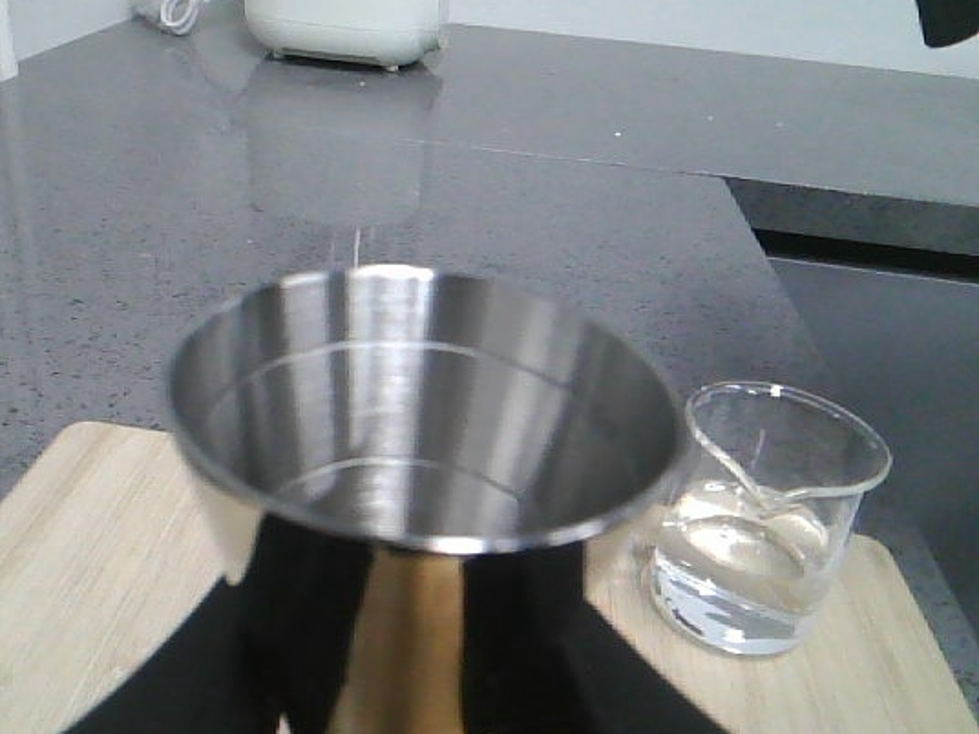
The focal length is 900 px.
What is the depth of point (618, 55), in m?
1.140
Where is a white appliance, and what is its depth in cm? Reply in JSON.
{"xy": [327, 2], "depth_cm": 89.0}
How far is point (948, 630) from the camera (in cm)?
28.9
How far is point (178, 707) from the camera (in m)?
0.075
